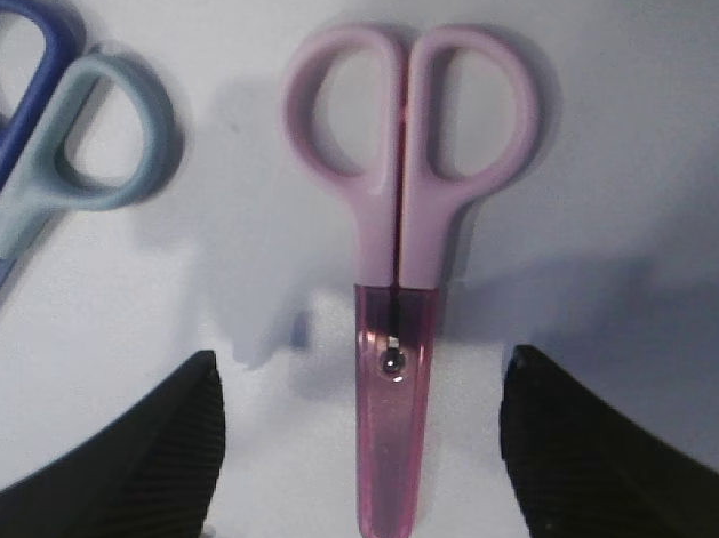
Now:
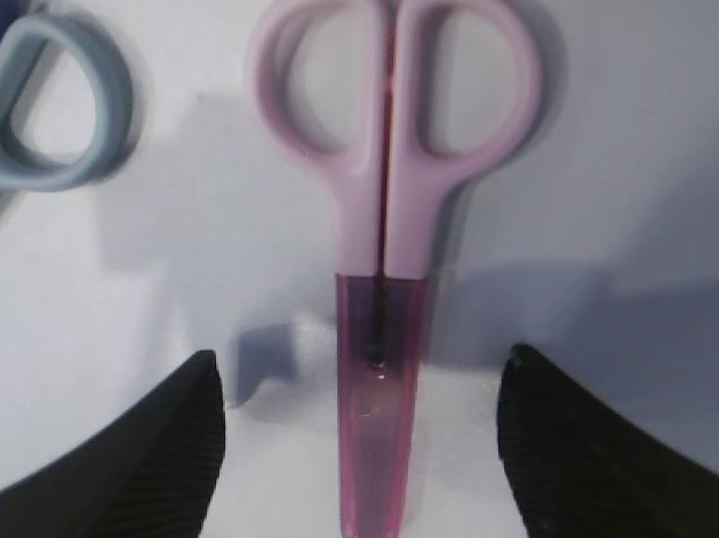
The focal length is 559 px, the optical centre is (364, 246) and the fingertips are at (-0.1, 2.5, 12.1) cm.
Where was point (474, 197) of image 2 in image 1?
[480, 213]
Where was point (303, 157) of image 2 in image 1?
[326, 180]
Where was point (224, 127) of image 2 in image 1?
[255, 154]
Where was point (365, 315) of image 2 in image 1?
[381, 321]
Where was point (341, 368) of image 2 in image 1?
[359, 370]
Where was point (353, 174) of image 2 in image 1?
[371, 194]
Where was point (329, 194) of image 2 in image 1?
[350, 213]
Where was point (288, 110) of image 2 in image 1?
[313, 140]
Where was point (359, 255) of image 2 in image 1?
[376, 267]
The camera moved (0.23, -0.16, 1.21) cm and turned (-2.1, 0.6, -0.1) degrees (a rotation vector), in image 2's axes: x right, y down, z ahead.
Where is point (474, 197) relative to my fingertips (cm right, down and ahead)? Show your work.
Match in image 1: (480, 213)
Lens distortion: small
With the camera's turn undone = (480, 213) rotated by (2.1, -0.6, 0.1) degrees = (474, 193)
Parallax in y = 193 - 197 = -4 px, too small to triangulate
Depth ≈ 10.9 cm
Right of the camera = (x - centre x) * depth / focal length = (474 - 364) * 10.9 / 559 = 2.1 cm
Down from the camera = (y - centre y) * depth / focal length = (197 - 246) * 10.9 / 559 = -1.0 cm
Offset = (right, down, depth) - fingertips = (2.1, -1.0, 10.9) - (-0.1, 2.5, 12.1) = (2.2, -3.5, -1.2) cm
Between the fingers? no
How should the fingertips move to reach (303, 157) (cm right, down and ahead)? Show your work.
Match in image 1: (326, 180)
Lens distortion: small
With the camera's turn undone = (326, 180) rotated by (2.1, -0.6, 0.1) degrees = (320, 159)
Parallax in x = 320 - 303 = 17 px
Pixels from centre = 320 - 364 = -44 px
Depth = (focal length * move right - pixels from centre * move ahead) / parallax = (559 * 0.23 - (-44) * 1.21) / 17 = (128.57 - (-53.24)) / 17 = 181.81 / 17 = 10.7 cm
Right of the camera = (x - centre x) * depth / focal length = (303 - 364) * 10.7 / 559 = -1.2 cm
Down from the camera = (y - centre y) * depth / focal length = (157 - 246) * 10.7 / 559 = -1.7 cm
Offset = (right, down, depth) - fingertips = (-1.2, -1.7, 10.7) - (-0.1, 2.5, 12.1) = (-1.1, -4.2, -1.4) cm
Between the fingers? no
